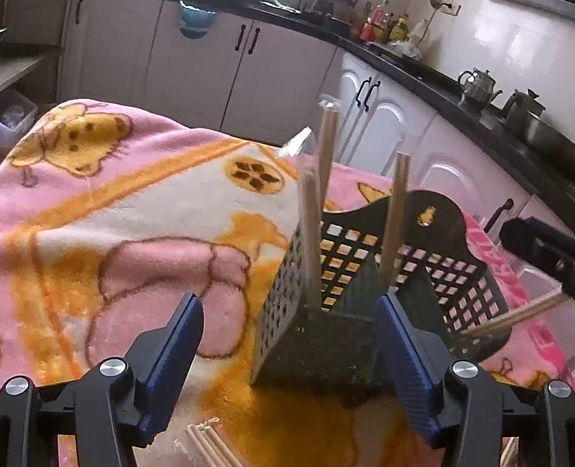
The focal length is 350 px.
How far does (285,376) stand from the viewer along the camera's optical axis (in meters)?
0.247

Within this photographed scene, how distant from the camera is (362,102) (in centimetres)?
122.1

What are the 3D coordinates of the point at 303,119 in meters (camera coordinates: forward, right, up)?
(1.670, 0.082, 0.566)

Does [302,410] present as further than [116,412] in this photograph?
Yes

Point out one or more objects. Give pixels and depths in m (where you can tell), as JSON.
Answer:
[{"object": "pink blanket", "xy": [63, 241], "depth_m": 0.270}, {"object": "black utensil basket", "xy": [378, 286]}]

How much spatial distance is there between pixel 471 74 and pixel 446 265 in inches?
39.79

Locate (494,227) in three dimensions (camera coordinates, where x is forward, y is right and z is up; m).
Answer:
(0.634, 0.432, 0.007)

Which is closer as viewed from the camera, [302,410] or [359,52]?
[302,410]

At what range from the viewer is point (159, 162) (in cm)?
43.3

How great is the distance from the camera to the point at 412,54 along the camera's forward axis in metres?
1.525

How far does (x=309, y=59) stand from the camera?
145.8 centimetres

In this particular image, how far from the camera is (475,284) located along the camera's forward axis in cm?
26.6

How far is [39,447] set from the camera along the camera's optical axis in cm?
5.3

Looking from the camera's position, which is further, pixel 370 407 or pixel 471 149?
pixel 471 149

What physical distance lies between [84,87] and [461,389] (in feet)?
5.691

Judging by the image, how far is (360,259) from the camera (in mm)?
260

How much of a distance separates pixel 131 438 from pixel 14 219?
320mm

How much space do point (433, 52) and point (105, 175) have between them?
1833 mm
